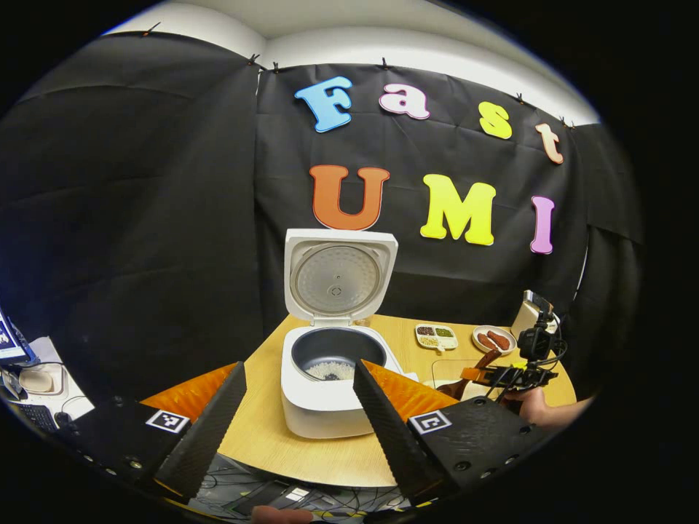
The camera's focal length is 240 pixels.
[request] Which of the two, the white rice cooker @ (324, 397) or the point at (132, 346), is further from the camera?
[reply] the point at (132, 346)
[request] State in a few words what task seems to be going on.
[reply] Preparing food with a rice cooker
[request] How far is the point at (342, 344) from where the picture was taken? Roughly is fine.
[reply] 0.50 metres
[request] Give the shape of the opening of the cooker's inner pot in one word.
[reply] Round
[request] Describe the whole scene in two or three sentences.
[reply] A white rice cooker with its lid open stands on a light wooden table, with a divided tray of food and a plate of sausage-like items to its right. Behind it, a black curtain carries colourful letters spelling "Fast UMI". Two dark gripper fingers with orange parts reach in from the bottom, and a hand at the right is near another black and orange device.
